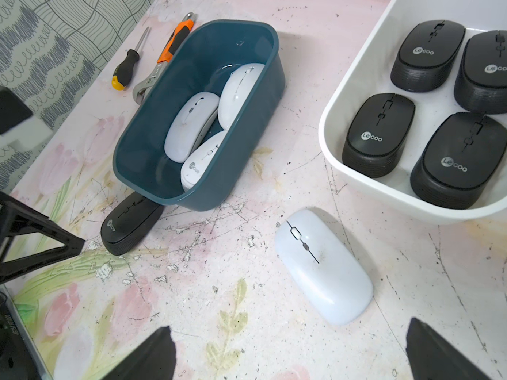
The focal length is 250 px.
The lateral correction needed for the mouse is to the right.
The off-center distance of the blue box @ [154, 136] from the gripper centerline is 0.20 metres to the left.
Counting only the direction the gripper points, the blue box is ahead of the jaw tips by 0.29 metres.
The picture puts the mouse at a depth of 0.23 metres.
